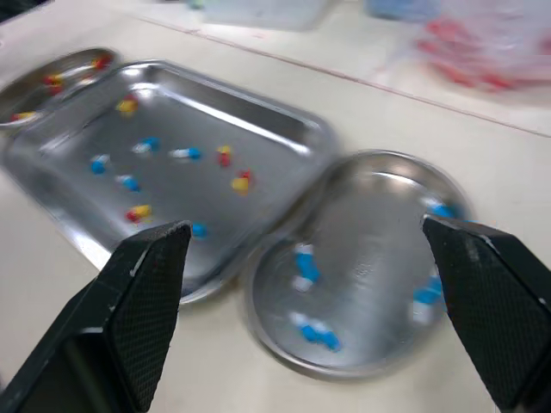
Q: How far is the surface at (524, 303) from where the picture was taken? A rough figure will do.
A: ~6 cm
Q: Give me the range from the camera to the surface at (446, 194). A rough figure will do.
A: ~24 cm
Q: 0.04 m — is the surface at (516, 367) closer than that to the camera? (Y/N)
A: N
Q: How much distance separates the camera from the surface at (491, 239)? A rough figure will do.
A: ~7 cm
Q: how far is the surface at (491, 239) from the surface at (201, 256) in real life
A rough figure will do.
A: ~21 cm
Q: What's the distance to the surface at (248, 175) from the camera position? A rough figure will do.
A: ~30 cm
